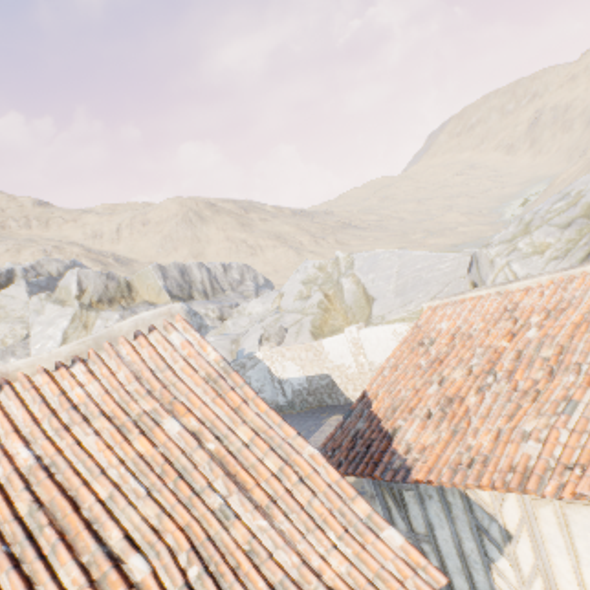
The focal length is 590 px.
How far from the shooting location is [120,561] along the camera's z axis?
4.51 meters

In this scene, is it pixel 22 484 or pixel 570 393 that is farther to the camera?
pixel 570 393

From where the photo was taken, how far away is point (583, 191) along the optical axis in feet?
68.3

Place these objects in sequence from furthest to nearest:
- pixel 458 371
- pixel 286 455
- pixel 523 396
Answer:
1. pixel 458 371
2. pixel 523 396
3. pixel 286 455

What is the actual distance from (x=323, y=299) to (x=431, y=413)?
2548 cm

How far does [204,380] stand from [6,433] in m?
1.97

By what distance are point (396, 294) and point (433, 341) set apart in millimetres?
17250

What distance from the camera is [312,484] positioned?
17.8 ft

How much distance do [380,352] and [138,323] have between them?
16.6m

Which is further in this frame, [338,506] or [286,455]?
[286,455]

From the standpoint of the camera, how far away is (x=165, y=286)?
5021 cm

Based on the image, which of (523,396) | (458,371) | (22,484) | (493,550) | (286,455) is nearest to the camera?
(22,484)

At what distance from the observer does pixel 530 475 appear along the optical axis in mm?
5821

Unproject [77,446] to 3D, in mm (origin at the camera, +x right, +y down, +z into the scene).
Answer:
(-2013, 1426, 5297)

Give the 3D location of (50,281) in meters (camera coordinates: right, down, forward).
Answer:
(-25.10, -0.93, 61.25)

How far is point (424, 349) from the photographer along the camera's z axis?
31.9 feet

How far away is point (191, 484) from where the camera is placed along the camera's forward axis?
521 cm

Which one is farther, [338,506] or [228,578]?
[338,506]

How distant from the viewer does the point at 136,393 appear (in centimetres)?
600

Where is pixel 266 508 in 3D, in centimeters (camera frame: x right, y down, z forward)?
(-26, 197, 514)

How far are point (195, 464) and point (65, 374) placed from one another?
175 cm

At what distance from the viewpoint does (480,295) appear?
33.4 ft

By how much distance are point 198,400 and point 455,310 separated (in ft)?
19.0
